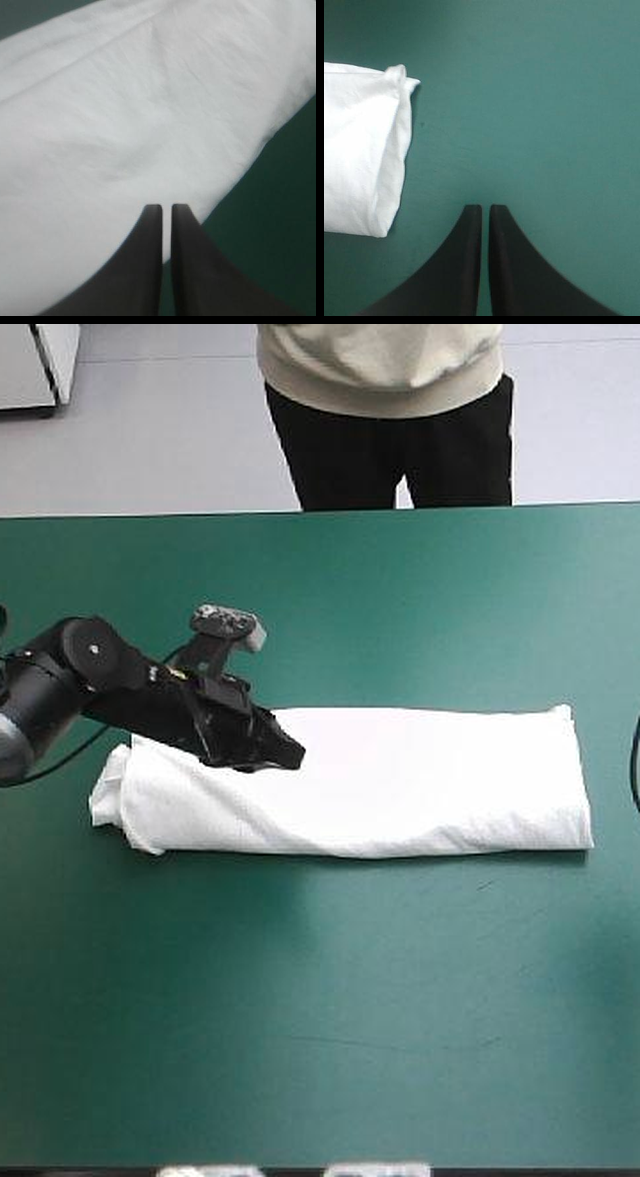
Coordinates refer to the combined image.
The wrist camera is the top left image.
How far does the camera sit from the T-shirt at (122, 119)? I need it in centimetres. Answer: 22.4 cm from the camera.
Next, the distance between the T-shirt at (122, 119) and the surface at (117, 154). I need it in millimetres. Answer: approx 25 mm
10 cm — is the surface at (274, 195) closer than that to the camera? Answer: No.
